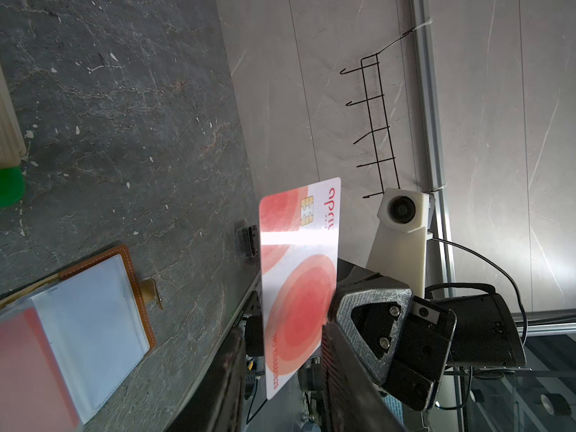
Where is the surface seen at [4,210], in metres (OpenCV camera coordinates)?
(-0.183, -0.003, 0.154)

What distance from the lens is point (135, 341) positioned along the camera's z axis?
0.228m

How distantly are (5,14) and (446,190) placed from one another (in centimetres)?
76.1

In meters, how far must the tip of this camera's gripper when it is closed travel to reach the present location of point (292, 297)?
0.018

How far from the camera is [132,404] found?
0.227m

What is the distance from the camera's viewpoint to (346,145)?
65.3cm

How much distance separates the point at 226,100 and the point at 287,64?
8.20 inches

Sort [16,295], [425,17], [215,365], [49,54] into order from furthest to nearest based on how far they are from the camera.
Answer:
[425,17], [49,54], [16,295], [215,365]

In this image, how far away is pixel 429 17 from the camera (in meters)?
0.549

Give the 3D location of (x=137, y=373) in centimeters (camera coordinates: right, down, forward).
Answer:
(-14.3, 13.9, 23.5)

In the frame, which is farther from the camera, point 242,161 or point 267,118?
point 267,118

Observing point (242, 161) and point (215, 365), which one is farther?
point (242, 161)

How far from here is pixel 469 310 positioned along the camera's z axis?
223 mm

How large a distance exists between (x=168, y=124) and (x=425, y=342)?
0.368m

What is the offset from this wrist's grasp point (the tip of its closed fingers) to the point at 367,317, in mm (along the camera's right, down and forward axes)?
(58, 21, 80)

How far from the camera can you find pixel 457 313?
22.6cm

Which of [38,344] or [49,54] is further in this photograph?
[49,54]

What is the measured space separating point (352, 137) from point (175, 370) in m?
0.596

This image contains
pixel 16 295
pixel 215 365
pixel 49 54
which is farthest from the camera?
pixel 49 54

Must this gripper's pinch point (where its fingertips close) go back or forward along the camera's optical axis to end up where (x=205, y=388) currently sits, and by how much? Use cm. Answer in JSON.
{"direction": "back", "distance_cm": 2.9}

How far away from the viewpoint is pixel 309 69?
0.629 metres

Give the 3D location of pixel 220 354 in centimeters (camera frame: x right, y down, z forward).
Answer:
(-2.3, 4.3, 8.2)

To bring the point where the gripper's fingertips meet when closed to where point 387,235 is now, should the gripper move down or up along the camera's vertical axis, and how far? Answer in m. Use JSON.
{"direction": "up", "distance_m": 0.031}

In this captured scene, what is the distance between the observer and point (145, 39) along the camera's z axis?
0.305 metres

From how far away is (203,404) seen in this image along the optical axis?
0.062 meters

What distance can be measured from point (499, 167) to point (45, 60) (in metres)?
0.832

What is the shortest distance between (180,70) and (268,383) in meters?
0.426
